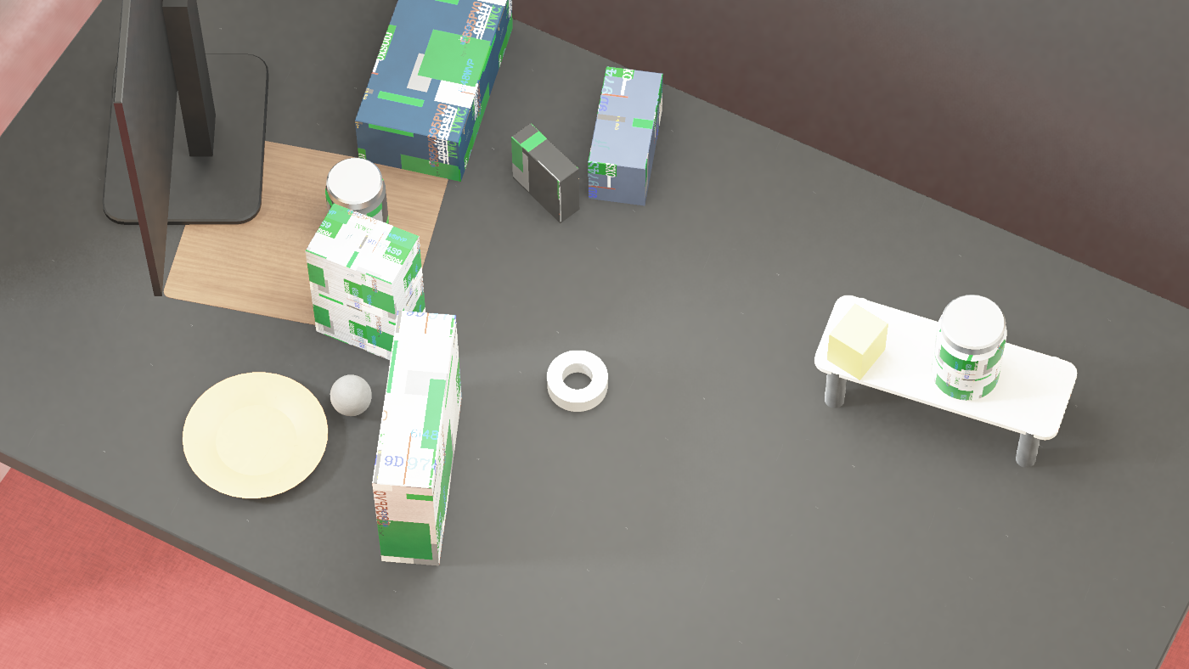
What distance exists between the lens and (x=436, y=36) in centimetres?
381.1

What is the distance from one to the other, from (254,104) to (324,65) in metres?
0.095

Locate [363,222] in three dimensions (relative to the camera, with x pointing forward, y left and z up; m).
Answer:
(3.590, 0.235, 0.114)

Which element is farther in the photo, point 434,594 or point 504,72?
point 504,72

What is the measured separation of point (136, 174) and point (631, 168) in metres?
0.586

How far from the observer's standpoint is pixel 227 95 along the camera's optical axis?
12.641 ft

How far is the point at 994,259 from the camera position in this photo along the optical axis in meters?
3.751

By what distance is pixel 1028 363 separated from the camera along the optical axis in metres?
3.602

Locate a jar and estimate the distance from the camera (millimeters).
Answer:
[969,347], 3493 millimeters

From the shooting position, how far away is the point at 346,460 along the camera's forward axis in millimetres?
3628

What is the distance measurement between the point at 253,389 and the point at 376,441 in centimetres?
14.1

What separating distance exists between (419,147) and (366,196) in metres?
0.123

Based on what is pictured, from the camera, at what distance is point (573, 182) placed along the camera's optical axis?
3.733 metres

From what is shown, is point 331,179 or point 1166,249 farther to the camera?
point 1166,249

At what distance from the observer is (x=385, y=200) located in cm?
370.2

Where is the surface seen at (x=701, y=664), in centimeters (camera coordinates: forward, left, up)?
(350.6, -10.6, -32.7)

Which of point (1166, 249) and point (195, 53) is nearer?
point (195, 53)

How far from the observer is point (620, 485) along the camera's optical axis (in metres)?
3.611
